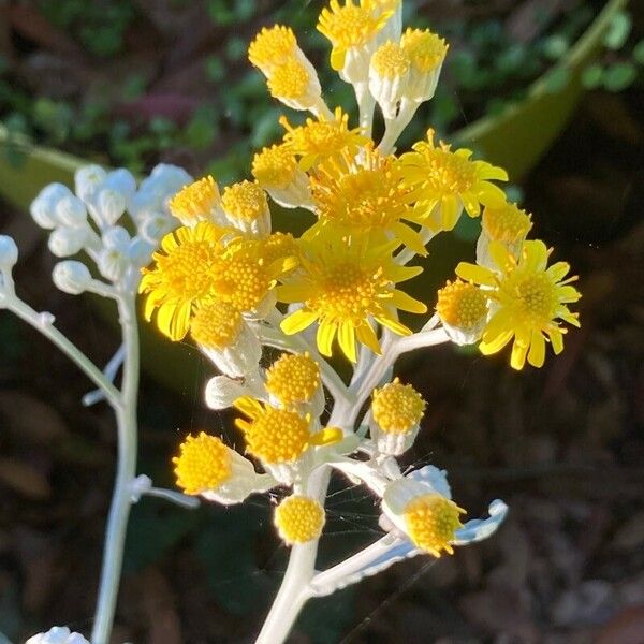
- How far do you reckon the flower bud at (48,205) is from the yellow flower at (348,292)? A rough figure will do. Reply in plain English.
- Measured point to point, the flower bud at (48,205) and the yellow flower at (348,292) are 0.05 metres apart.
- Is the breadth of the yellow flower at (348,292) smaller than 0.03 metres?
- Yes.
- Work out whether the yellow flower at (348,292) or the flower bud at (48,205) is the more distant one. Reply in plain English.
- As for the yellow flower at (348,292) and the flower bud at (48,205), the farther away is the flower bud.
